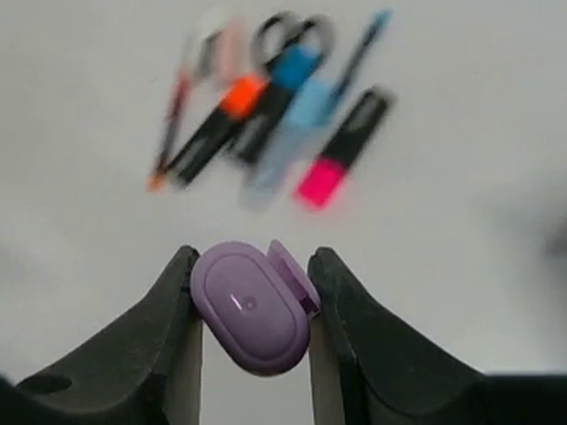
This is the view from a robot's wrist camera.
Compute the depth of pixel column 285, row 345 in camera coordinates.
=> 11.6 centimeters
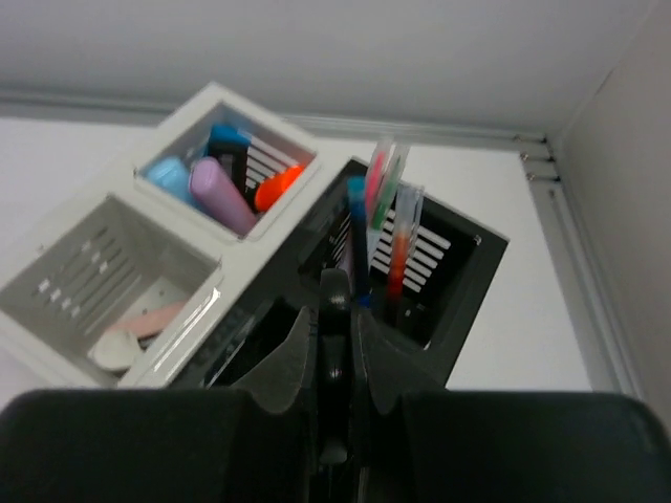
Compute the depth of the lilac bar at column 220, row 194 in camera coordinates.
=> 23.1 centimeters
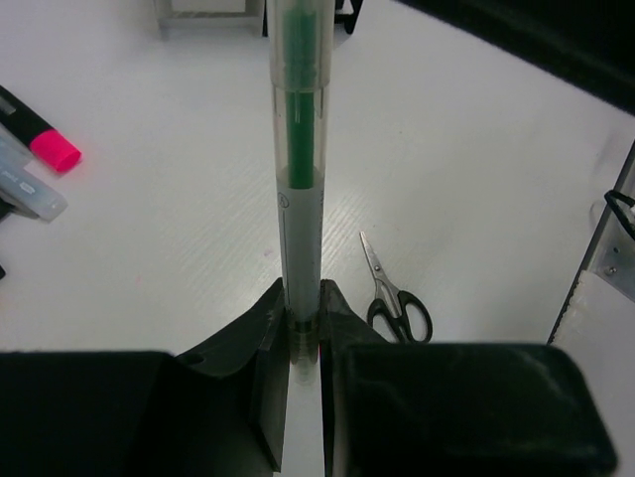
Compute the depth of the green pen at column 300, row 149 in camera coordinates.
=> 7.9 centimeters
